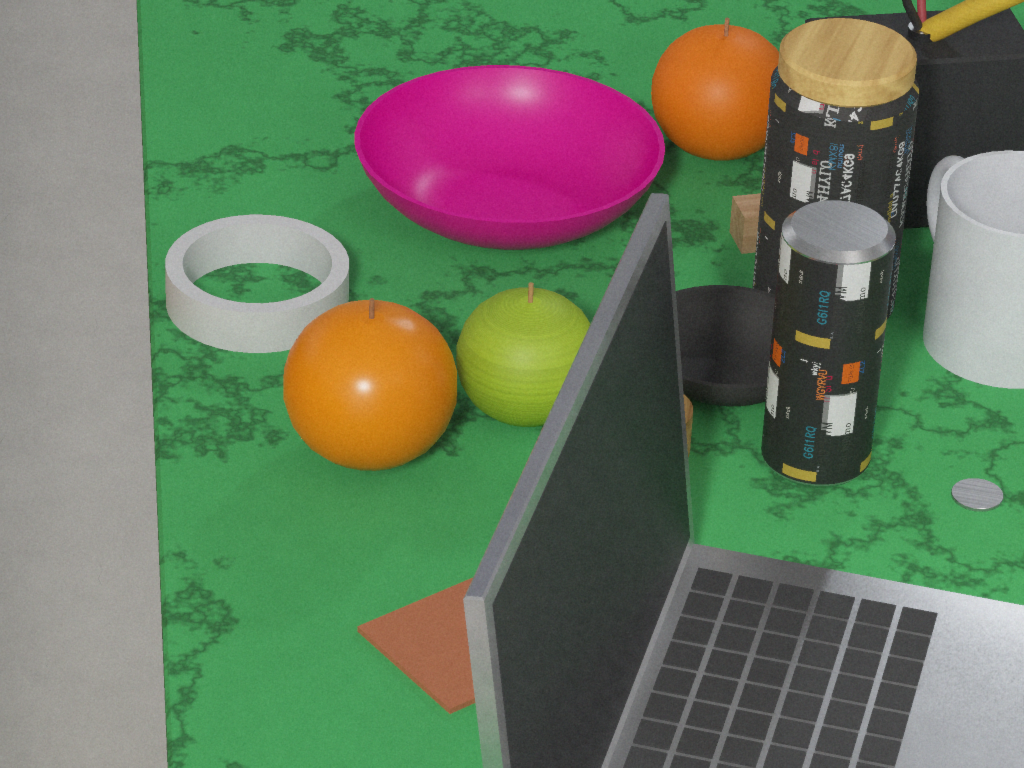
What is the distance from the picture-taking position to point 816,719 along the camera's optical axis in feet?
5.18

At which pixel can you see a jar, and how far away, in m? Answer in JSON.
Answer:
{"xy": [837, 130], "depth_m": 1.775}

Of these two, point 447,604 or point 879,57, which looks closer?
point 447,604

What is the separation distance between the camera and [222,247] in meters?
1.88

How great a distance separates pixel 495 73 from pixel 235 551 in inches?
16.09

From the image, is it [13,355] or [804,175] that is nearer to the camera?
[804,175]

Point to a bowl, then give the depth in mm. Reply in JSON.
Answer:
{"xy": [509, 154], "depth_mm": 1980}

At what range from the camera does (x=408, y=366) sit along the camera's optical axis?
1.70 m

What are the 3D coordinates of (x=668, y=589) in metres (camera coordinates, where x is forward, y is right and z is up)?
(1.636, 0.070, -0.093)

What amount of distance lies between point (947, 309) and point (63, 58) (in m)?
1.98

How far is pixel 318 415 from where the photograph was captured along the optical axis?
5.582ft

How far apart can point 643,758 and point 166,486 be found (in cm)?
30.1

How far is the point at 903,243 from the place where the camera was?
193.1 centimetres

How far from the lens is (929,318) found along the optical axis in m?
1.84

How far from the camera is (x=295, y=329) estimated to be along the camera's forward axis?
5.969ft

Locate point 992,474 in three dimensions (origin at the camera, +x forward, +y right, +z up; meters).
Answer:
(1.758, 0.232, -0.044)

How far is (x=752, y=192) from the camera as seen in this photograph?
196.9 centimetres

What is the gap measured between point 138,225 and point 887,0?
1.37 meters

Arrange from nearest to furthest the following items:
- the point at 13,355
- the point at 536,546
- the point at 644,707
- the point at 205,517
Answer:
the point at 536,546 → the point at 644,707 → the point at 205,517 → the point at 13,355
